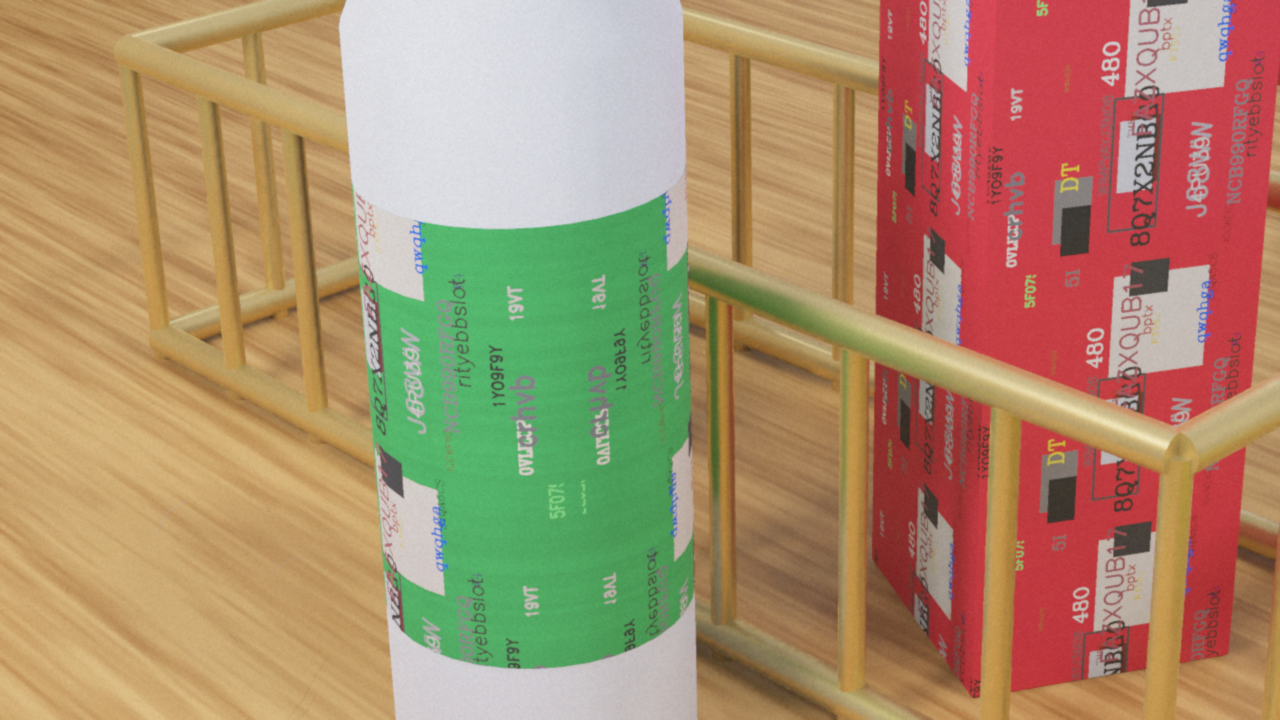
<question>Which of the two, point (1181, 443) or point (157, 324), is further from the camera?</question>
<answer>point (157, 324)</answer>
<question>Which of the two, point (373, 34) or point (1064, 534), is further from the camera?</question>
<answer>point (1064, 534)</answer>
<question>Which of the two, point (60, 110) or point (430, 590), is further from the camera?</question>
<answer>point (60, 110)</answer>
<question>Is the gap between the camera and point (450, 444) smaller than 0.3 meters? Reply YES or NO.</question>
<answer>NO</answer>
